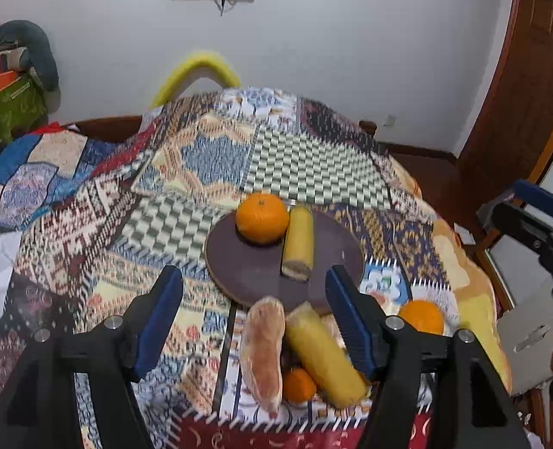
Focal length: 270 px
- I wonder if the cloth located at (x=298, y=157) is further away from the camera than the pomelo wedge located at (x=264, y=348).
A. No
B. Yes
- B.
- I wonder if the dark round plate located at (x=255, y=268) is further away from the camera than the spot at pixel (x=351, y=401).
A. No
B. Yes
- B.
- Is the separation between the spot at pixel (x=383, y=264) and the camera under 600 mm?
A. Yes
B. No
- A.
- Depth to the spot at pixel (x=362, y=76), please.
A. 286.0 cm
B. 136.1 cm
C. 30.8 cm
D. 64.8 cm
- B.
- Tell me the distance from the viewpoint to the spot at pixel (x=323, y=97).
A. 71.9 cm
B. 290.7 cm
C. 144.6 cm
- C.
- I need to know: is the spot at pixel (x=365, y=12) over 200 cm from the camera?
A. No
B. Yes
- A.
